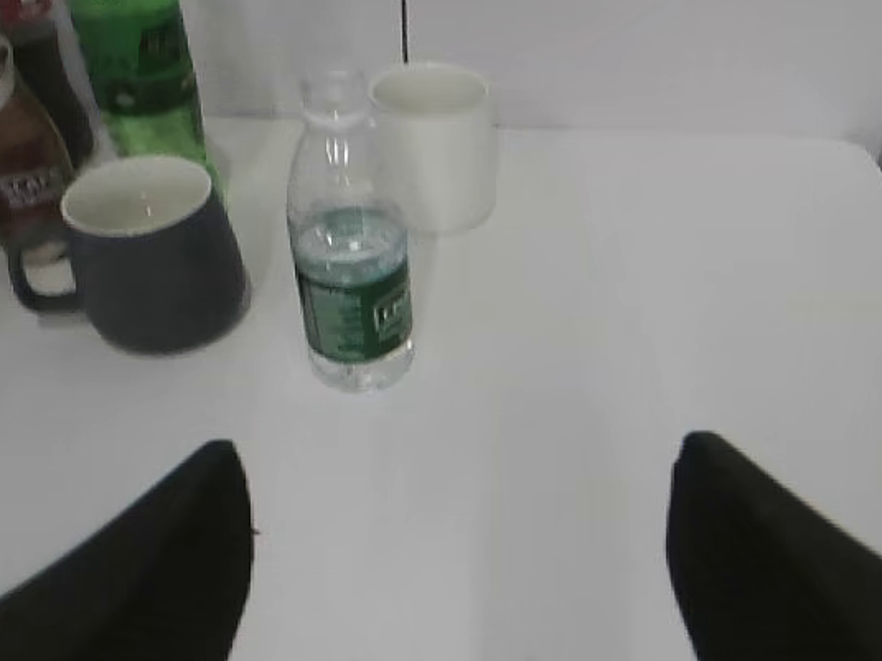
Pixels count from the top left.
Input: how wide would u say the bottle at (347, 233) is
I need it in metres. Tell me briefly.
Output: The width across the bottle at (347, 233) works out to 0.052m.
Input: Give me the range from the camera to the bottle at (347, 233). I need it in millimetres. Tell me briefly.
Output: From the viewpoint of this photo, the bottle at (347, 233) is 365mm away.
